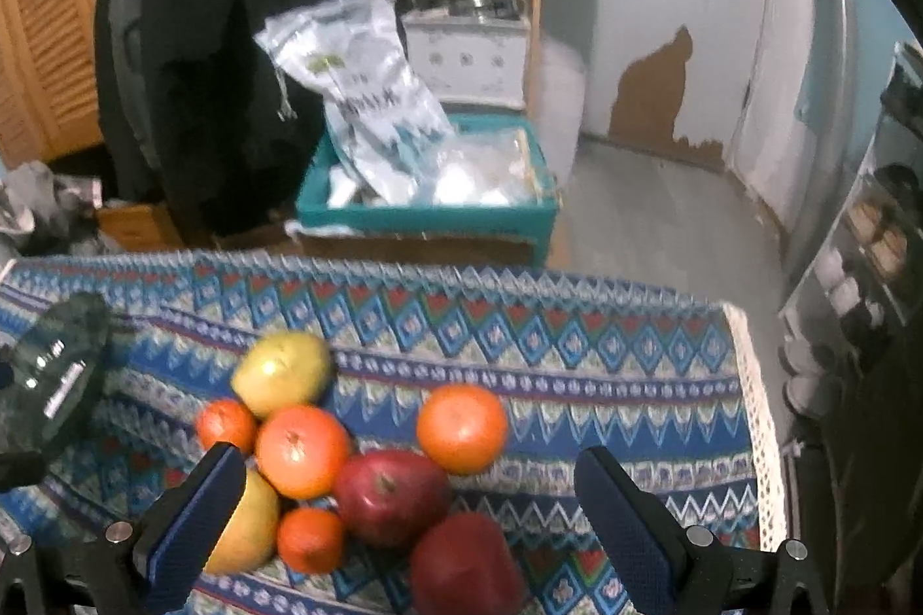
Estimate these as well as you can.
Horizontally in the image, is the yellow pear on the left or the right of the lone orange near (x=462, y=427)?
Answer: left
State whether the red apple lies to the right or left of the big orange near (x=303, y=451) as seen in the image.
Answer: right
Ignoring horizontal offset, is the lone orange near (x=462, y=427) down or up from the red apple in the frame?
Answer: up
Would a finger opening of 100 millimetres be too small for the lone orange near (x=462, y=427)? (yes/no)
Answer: no
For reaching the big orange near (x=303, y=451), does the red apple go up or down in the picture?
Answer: up
